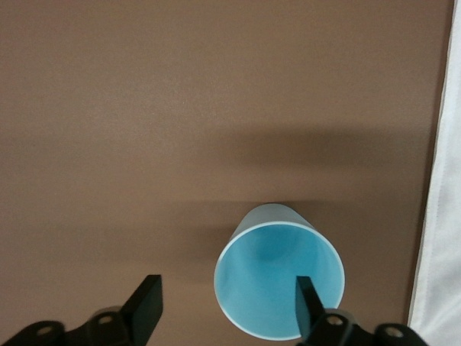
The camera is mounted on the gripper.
does the cup fall within 50 mm of gripper tips
Yes or no? No
